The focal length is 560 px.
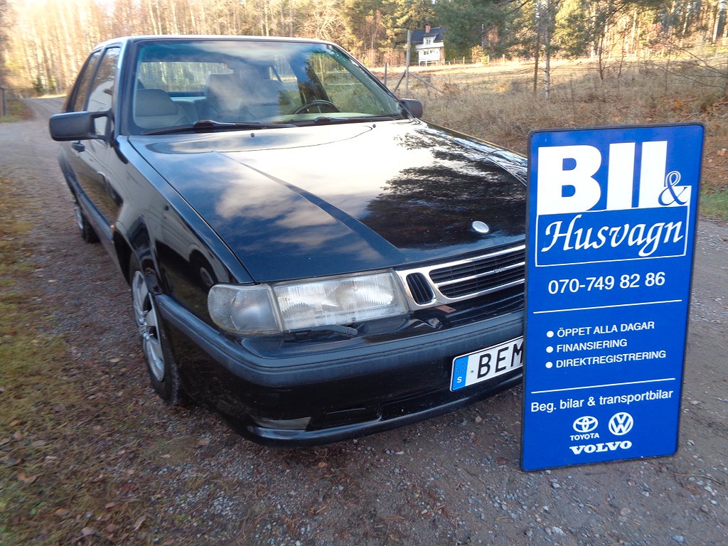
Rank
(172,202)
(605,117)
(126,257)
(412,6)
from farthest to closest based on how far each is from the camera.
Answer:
(412,6), (605,117), (126,257), (172,202)

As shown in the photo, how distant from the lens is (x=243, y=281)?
1.73 metres

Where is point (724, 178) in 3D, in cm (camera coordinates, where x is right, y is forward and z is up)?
(431, 666, 113)

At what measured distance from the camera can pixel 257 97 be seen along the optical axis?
3.20m

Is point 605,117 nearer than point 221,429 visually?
No

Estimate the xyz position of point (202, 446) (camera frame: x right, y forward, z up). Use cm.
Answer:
(-63, 217, -68)

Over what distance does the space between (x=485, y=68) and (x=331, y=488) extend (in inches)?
1193

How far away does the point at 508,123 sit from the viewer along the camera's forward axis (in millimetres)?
9945

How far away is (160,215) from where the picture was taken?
2.13 meters

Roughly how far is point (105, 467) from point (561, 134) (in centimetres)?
194

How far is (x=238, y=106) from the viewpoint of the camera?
3123 mm

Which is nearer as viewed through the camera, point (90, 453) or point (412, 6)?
point (90, 453)

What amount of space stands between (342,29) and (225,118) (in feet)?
148

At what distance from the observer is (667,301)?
1910 mm

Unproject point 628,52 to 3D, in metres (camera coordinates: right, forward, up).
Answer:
(5.88, 12.41, 4.90)

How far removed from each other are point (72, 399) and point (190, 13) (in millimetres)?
60997

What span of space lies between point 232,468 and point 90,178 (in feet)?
7.45

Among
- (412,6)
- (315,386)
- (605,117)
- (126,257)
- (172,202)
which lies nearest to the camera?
(315,386)

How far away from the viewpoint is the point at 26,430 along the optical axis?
2.24 m

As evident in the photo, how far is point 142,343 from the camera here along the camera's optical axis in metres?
2.60

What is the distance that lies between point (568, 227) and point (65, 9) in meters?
75.2

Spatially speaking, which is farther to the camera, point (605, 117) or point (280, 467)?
point (605, 117)

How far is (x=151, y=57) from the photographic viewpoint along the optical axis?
3.16 m
